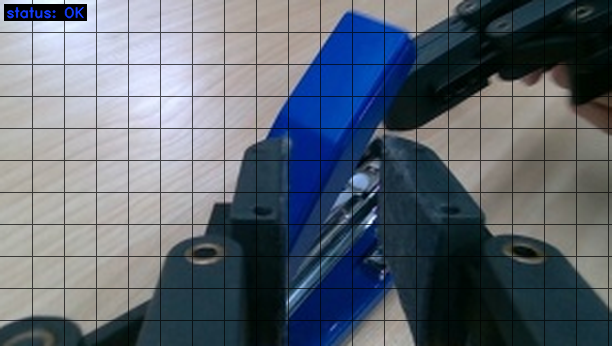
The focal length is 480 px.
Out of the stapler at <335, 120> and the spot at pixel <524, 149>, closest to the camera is the stapler at <335, 120>.
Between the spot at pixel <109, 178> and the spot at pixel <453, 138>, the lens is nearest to the spot at pixel <109, 178>.
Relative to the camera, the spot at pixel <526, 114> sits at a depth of 0.303m.
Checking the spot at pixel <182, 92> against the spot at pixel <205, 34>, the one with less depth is the spot at pixel <182, 92>.
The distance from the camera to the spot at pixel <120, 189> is 0.234m.
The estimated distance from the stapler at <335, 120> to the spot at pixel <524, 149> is 0.184m.
